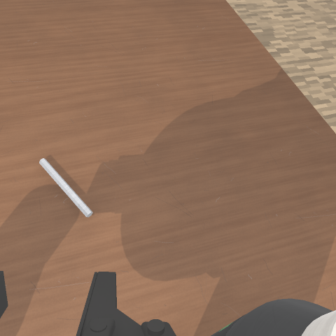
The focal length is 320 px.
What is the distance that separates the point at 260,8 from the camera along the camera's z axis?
2048 millimetres

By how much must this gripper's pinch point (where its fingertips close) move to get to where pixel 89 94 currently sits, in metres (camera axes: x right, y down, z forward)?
(-0.020, -0.101, 0.138)

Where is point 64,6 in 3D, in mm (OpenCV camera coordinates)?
(-104, -161, 318)

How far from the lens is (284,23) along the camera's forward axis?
198.6 cm

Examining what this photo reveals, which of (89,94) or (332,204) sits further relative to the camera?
(89,94)

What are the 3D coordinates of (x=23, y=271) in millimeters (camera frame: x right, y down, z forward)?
(-76, 55, 167)

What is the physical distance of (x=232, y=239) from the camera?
0.198m

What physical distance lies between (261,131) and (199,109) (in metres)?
0.051

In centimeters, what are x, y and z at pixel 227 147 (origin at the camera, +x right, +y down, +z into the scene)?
(4.3, -1.5, 24.1)

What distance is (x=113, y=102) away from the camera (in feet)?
0.821

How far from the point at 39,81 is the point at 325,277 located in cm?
24.0

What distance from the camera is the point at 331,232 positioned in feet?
0.695

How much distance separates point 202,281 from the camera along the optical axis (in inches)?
7.09

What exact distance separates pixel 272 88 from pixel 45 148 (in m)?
0.196

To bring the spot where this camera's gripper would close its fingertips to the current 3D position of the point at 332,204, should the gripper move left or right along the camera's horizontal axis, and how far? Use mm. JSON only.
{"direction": "right", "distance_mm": 151}

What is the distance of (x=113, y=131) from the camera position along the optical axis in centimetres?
23.3

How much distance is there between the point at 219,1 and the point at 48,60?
0.210 metres

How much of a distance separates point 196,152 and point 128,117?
5.8cm

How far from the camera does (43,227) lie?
182mm

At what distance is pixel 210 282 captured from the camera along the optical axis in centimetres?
18.0
